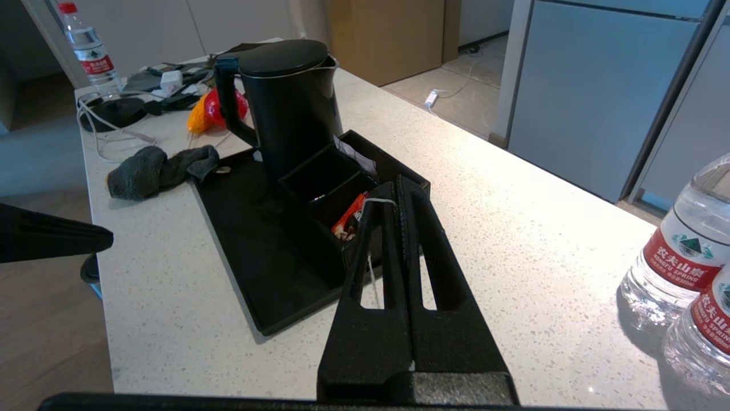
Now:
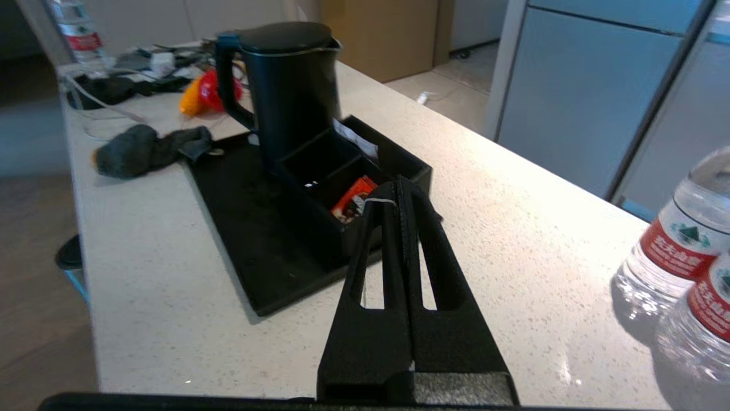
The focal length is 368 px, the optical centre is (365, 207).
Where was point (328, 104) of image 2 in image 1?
[327, 120]
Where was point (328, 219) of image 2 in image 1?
[329, 237]
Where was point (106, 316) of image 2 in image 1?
[121, 339]
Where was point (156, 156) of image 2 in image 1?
[165, 177]
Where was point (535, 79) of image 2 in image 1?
[545, 72]
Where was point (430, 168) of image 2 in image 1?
[429, 182]
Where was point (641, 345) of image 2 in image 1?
[647, 357]
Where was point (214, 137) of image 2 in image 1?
[221, 155]
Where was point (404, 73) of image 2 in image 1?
[413, 71]
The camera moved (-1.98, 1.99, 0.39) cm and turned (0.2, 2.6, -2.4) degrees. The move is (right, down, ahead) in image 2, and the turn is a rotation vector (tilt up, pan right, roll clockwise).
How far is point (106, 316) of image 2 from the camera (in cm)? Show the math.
Match in image 1: (121, 339)
Lens distortion: small
With the camera's turn undone = (121, 339) rotated by (-0.2, -2.6, 2.4) degrees = (90, 334)
Shift in y = 334 - 316 = 18 px
Pixels from centre = 334 - 207 = 127 px
Depth = (focal length * move down - pixels from centre * move ahead) / shift = (368 * 1.99 - 127 * 0.39) / 18 = (732.32 - 49.53) / 18 = 682.79 / 18 = 37.9 cm
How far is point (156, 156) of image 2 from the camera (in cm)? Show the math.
Match in image 1: (165, 177)
Lens distortion: small
With the camera's turn undone = (165, 177) rotated by (-0.2, -2.6, 2.4) degrees = (144, 169)
Shift in y = 169 - 156 = 13 px
Pixels from centre = 169 - 207 = -38 px
Depth = (focal length * move down - pixels from centre * move ahead) / shift = (368 * 1.99 - (-38) * 0.39) / 13 = (732.32 - (-14.82)) / 13 = 747.14 / 13 = 57.5 cm
